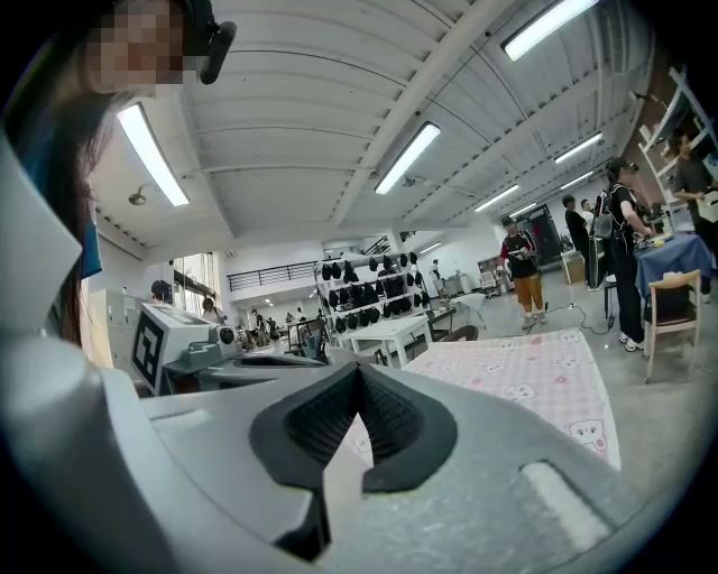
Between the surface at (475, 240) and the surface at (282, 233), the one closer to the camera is the surface at (282, 233).
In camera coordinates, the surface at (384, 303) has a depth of 284 centimeters.
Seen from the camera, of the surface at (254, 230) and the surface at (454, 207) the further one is the surface at (454, 207).
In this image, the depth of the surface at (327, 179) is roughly 217 centimeters.
